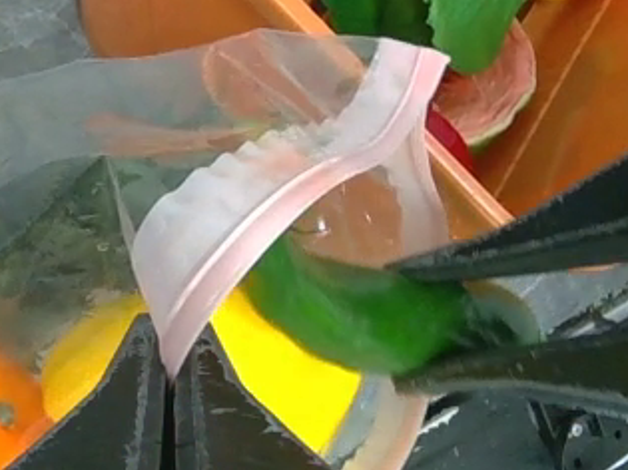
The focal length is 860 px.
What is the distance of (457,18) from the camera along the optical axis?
1.441 feet

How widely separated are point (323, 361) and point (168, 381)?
0.112 metres

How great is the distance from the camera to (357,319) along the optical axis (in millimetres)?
221

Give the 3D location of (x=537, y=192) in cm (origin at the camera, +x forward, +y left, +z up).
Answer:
(47.4, -11.4, 2.3)

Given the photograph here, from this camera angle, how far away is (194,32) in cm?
34.4

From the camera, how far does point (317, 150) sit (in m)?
0.156

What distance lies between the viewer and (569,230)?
0.688ft

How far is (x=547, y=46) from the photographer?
560 millimetres

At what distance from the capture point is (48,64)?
16.32 inches

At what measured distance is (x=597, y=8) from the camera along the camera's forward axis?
0.559 m

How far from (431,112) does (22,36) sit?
20.7 cm

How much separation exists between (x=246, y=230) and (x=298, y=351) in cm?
9.4

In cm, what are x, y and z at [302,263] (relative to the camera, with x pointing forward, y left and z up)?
(21.1, 0.4, -0.7)

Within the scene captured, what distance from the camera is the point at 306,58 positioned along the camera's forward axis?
0.681ft

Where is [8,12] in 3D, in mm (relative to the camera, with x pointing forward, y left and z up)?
(407, 151, 110)

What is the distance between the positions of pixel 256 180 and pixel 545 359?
10.0 cm
